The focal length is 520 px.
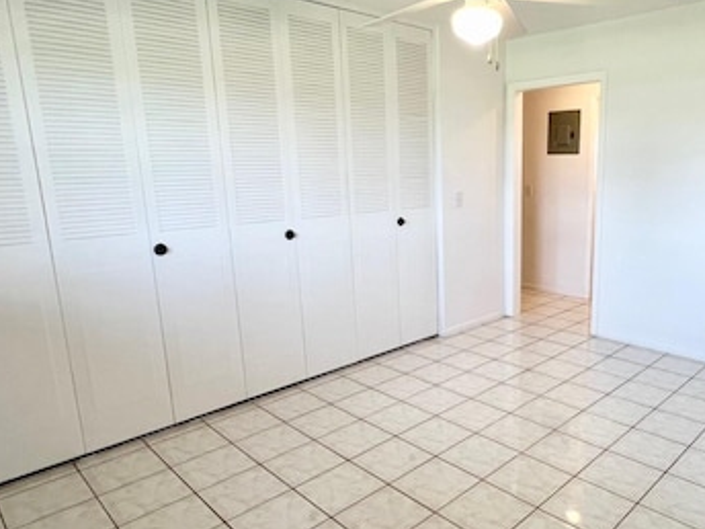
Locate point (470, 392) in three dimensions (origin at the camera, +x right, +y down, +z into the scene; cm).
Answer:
(74, 78, 307)

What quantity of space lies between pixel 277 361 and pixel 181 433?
0.63 meters

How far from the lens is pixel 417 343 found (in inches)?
157

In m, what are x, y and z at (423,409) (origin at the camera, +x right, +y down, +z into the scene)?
(0.43, 0.82, 2.93)

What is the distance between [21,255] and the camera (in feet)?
8.37

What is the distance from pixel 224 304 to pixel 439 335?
68.5 inches

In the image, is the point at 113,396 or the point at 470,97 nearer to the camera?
the point at 113,396

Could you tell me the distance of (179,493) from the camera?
2.44m

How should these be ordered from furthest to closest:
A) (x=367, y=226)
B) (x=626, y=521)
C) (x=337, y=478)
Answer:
(x=367, y=226) > (x=337, y=478) > (x=626, y=521)

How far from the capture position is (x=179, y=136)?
2.85 metres

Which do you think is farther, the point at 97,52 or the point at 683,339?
the point at 683,339

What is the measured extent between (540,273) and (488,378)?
2477 mm

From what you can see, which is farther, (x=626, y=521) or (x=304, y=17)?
(x=304, y=17)

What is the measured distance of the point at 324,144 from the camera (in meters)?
3.28

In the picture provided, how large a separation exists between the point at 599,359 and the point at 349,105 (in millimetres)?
2381

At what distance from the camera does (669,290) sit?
10.7 ft

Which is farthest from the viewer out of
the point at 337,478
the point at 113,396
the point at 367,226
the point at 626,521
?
the point at 367,226

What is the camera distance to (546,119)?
4.91 meters

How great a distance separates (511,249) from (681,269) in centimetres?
146

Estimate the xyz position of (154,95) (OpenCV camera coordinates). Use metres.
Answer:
(-0.88, -0.80, 2.77)

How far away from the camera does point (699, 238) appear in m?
3.04

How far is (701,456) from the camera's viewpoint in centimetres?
215

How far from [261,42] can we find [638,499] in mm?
2911
